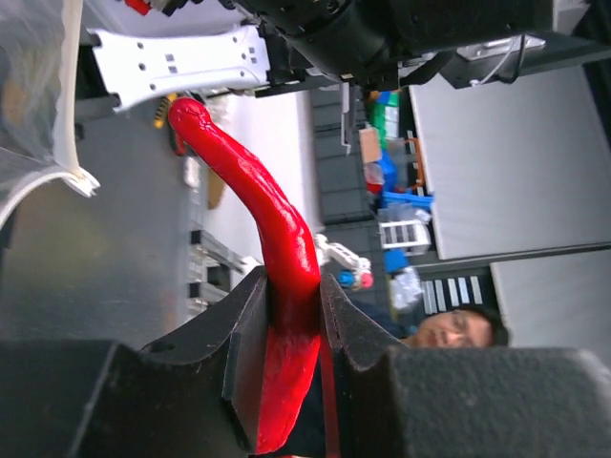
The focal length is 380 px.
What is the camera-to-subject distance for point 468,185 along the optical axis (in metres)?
2.624

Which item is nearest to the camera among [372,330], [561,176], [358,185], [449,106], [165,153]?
[372,330]

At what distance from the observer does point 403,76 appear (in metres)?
0.240

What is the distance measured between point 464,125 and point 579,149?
778 mm

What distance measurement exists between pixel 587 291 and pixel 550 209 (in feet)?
1.860

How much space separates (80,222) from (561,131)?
3.083 m

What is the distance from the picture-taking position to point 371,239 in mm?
2214

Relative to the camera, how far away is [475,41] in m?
0.161

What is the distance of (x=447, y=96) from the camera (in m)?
2.830

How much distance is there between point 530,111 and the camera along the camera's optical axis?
2696mm

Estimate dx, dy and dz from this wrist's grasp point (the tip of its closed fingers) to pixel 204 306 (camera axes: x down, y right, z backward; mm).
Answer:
(131, -205, -614)

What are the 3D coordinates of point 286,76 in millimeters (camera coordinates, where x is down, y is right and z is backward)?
(-188, -25, -446)

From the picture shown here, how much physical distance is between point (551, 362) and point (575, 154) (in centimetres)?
317.3

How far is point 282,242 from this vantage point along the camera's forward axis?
129mm

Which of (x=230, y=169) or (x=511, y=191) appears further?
(x=511, y=191)

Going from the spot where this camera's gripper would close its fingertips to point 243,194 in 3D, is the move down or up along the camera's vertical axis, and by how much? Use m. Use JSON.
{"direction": "up", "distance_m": 0.032}

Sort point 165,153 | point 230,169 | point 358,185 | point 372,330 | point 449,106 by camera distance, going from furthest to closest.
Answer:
1. point 449,106
2. point 358,185
3. point 165,153
4. point 230,169
5. point 372,330

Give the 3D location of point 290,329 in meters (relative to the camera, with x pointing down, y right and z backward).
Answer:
(0.035, -0.006, -0.134)

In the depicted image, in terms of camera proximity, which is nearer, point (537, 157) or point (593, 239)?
point (593, 239)

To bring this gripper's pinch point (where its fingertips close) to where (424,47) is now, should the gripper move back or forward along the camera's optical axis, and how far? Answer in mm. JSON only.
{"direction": "forward", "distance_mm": 22}

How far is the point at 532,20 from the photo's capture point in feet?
0.478

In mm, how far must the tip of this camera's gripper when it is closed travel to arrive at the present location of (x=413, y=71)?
167

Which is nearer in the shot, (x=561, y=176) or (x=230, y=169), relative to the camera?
(x=230, y=169)

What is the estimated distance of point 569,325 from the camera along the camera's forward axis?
7.528 ft

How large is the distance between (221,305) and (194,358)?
0.037 metres

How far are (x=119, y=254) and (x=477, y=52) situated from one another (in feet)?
1.808

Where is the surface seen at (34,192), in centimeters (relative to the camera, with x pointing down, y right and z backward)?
(-4.5, -29.8, -40.3)
